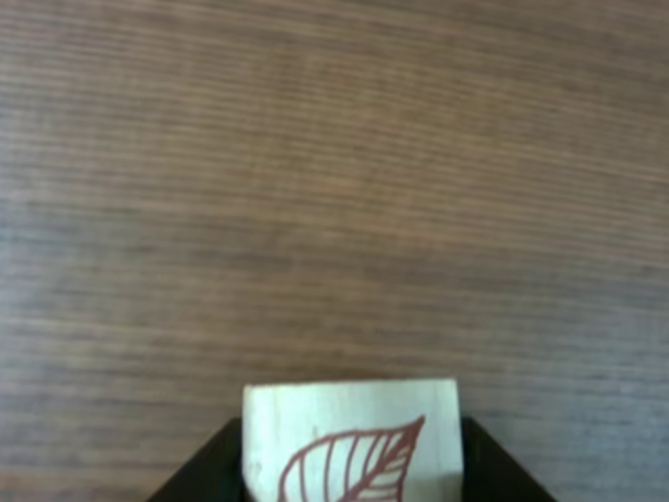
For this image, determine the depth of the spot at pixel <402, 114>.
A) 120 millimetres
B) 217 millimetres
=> A
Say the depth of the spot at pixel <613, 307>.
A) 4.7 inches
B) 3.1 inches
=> A
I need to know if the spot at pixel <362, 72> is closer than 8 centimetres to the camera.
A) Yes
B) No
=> B
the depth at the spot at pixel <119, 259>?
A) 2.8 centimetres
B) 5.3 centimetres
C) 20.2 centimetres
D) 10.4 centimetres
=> D
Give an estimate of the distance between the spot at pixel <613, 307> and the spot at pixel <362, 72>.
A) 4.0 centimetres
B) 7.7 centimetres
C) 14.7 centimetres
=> B
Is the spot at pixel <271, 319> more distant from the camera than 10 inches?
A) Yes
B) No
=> B
